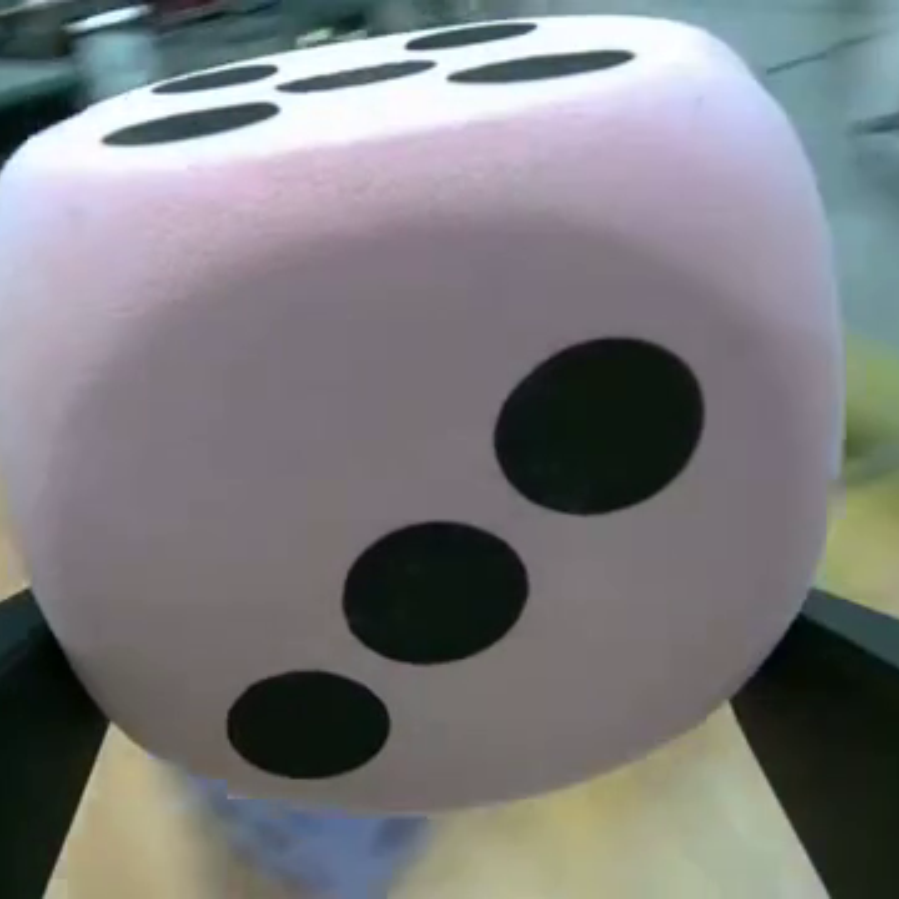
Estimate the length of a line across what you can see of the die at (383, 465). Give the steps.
Physical span ≈ 7.2 cm
Edge pixels: (12, 528), (842, 389)
Apparent span = √((842 − 12)² + (528 − 389)²) = 842 px
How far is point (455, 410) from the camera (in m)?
0.064
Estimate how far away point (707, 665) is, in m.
0.079
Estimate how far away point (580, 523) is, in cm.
6.9
